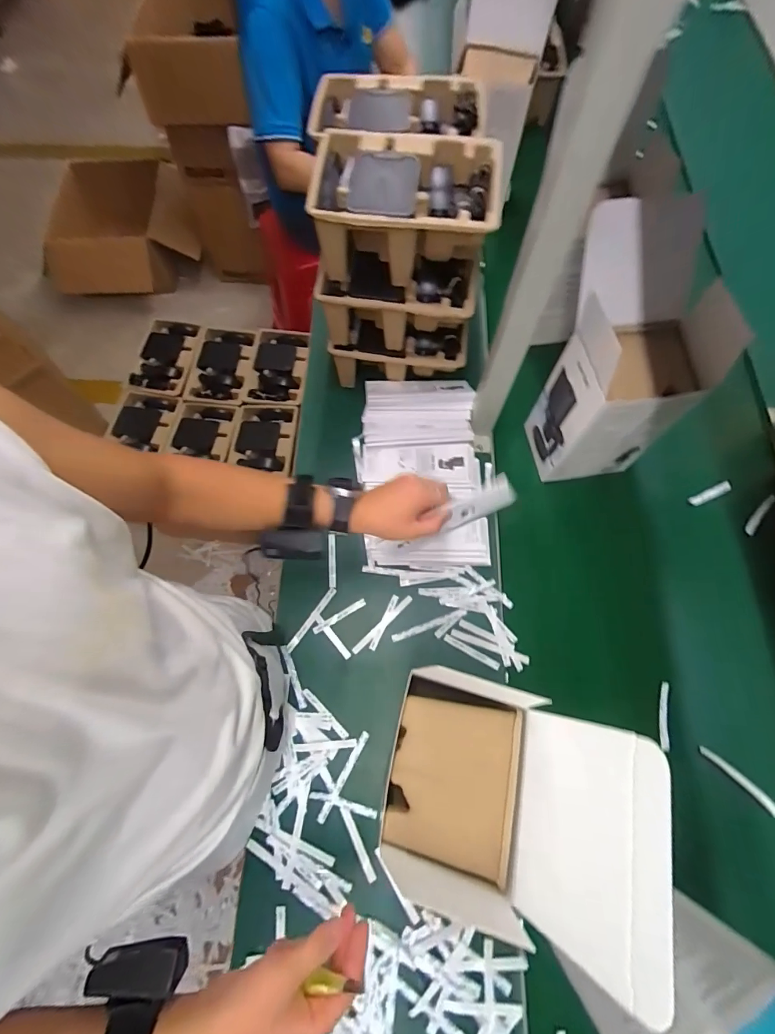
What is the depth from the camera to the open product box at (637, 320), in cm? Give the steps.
Edges: (691, 194), (603, 474)
Actual size across the view ≈ 42.6 cm
Apparent size = √((691 − 603)² + (474 − 194)²) = 294 px
Focal length ≈ 430 px
Distance from the camera = focal length × actual size / apparent size = 430 × 42.6 / 294 = 62.3 cm
